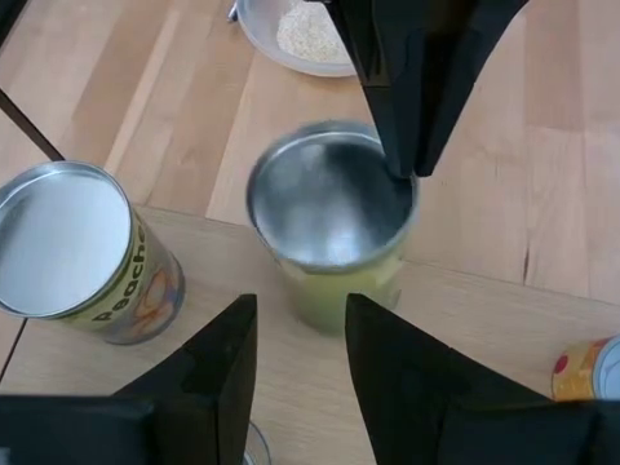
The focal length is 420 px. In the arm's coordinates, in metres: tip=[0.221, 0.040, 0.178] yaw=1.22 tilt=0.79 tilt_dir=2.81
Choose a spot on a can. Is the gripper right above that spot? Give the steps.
Can: at (74, 265)
Spot straight below the gripper: (284, 378)
Gap right in the picture ~ -0.087 m
Gap up in the picture ~ 0.032 m
Picture right, in the arm's axes = (cos(yaw), sin(yaw)) = (cos(1.22), sin(1.22)) = (0.344, 0.939)
Picture up, in the arm's axes = (-sin(yaw), cos(yaw)) = (-0.939, 0.344)
Move = gap right * picture right + gap up * picture up = -0.087 * (0.344, 0.939) + 0.032 * (-0.939, 0.344) = (-0.060, -0.071) m
New position = tip + move = (0.221, 0.040) + (-0.060, -0.071) = (0.161, -0.031) m
Length of the move = sqrt((-0.060)**2 + (-0.071)**2) = 0.093 m
Lined up (within 0.02 m)? 0.093 >= 0.02, so no
